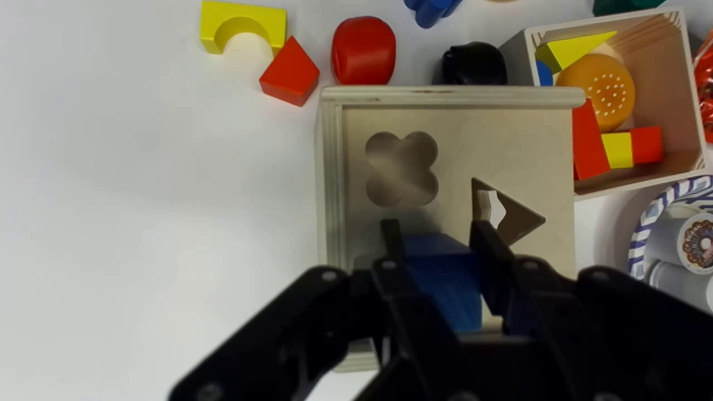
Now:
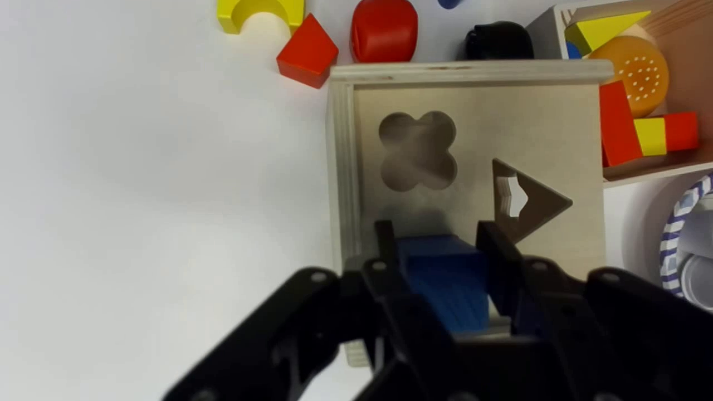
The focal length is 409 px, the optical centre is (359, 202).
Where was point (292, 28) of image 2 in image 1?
[274, 49]
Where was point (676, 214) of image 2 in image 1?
[643, 223]
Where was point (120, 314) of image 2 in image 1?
[107, 332]
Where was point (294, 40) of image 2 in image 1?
[276, 62]
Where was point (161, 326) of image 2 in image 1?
[149, 342]
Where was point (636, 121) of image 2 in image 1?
[603, 136]
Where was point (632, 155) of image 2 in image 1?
[600, 168]
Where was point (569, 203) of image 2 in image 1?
[542, 220]
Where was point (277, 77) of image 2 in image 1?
[260, 96]
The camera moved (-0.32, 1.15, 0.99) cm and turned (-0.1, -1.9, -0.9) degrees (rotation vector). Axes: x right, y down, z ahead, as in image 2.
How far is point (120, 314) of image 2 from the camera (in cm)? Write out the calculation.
Same point in image 1: (107, 332)
Lens distortion: small
With the camera's turn undone = (107, 332) rotated by (0.1, 1.9, 0.9) degrees = (124, 325)
Disparity in y = 325 − 314 = 11 px
Pixels from centre = 325 − 202 = 123 px
Depth = (focal length × move down − pixels from centre × move ahead) / disparity = (409 × 1.15 − 123 × 0.99) / 11 = (470.35 − 121.77) / 11 = 348.58 / 11 = 31.7 cm
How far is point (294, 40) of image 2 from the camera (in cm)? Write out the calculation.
Same point in image 1: (276, 62)
Lens distortion: small
With the camera's turn undone = (276, 62) rotated by (0.1, 1.9, 0.9) degrees = (292, 61)
Disparity in y = 61 − 40 = 21 px
Pixels from centre = 61 − 202 = -141 px
Depth = (focal length × move down − pixels from centre × move ahead) / disparity = (409 × 1.15 − (-141) × 0.99) / 21 = (470.35 − (-139.59)) / 21 = 609.94 / 21 = 29.0 cm
